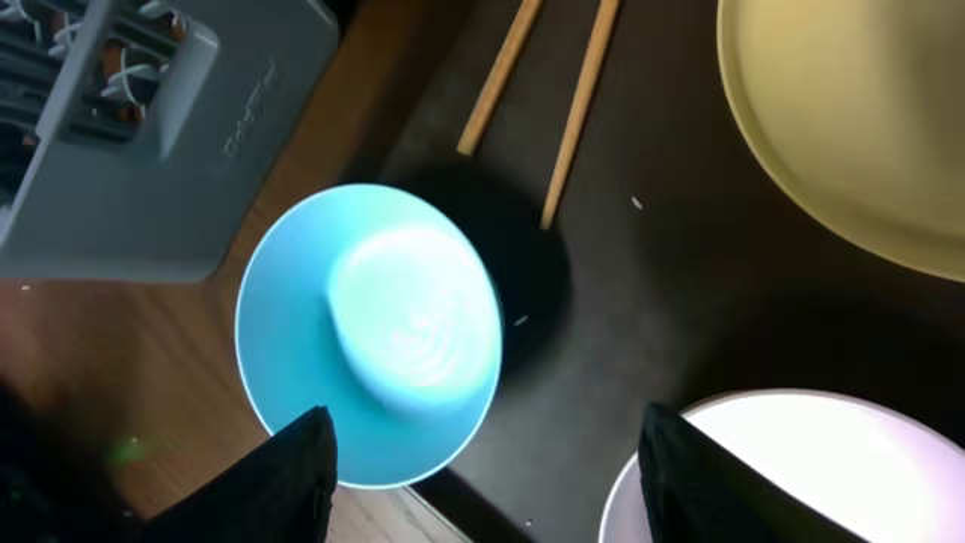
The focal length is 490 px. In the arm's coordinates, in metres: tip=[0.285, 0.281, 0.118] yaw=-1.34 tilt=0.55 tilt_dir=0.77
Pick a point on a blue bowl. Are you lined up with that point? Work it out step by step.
Blue bowl: at (370, 322)
Where the gripper would land: (565, 360)
Offset right in the image ≈ -0.095 m
Offset up in the image ≈ 0.014 m
Image right, in the arm's axes = (cos(yaw), sin(yaw)) = (cos(-1.34), sin(-1.34)) = (0.229, -0.973)
Image up, in the arm's axes = (-sin(yaw), cos(yaw)) = (0.973, 0.229)
Move = offset right * image right + offset up * image up = -0.095 * (0.229, -0.973) + 0.014 * (0.973, 0.229) = (-0.008, 0.096) m
Goal = tip + move = (0.285, 0.281) + (-0.008, 0.096) = (0.277, 0.377) m
Length of the move = sqrt((-0.008)^2 + 0.096^2) = 0.096 m
Lined up (within 0.02 m)? 0.096 >= 0.02, so no
